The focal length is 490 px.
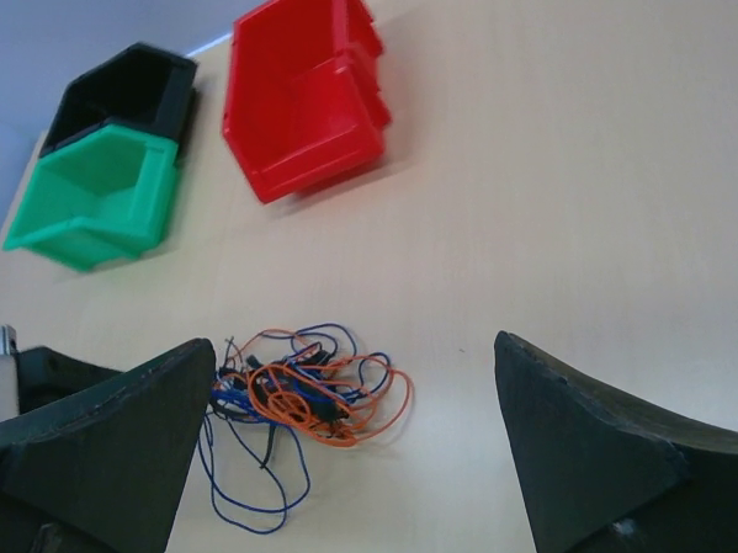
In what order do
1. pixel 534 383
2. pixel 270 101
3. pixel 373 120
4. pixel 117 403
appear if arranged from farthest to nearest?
pixel 270 101
pixel 373 120
pixel 534 383
pixel 117 403

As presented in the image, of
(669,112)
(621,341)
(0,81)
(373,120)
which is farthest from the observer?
(0,81)

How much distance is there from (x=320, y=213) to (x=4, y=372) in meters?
0.257

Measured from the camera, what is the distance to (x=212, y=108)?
0.569 m

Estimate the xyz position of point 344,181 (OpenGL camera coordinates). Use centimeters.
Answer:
(-2.1, 8.0, -41.4)

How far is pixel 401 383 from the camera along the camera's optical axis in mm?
317

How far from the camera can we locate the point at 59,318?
22.11 inches

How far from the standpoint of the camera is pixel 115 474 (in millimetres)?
91

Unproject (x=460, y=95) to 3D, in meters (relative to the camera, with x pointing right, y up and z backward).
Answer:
(0.072, 0.143, -0.387)

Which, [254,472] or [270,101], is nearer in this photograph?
[254,472]

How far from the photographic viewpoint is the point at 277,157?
0.440m

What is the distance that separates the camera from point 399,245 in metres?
0.360

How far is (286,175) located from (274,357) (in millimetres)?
147

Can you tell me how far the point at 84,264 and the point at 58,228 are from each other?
9.5 cm

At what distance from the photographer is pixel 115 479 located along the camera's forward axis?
9.1 centimetres

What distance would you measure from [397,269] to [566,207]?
120mm

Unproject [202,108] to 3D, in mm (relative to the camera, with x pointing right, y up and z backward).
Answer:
(-198, 200, -581)

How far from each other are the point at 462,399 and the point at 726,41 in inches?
10.69

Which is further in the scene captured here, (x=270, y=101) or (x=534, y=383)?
(x=270, y=101)

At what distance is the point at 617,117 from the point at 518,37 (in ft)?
0.383

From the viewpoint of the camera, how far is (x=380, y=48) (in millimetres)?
448

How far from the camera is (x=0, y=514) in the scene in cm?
6.3

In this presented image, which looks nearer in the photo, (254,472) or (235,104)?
(254,472)
